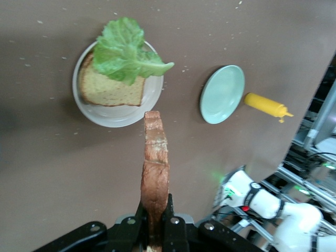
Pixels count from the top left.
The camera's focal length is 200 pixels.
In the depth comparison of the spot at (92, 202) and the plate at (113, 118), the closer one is the plate at (113, 118).
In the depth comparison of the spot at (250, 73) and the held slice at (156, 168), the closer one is the held slice at (156, 168).
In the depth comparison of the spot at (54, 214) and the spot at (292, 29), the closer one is the spot at (54, 214).
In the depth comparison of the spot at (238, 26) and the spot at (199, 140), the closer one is the spot at (238, 26).
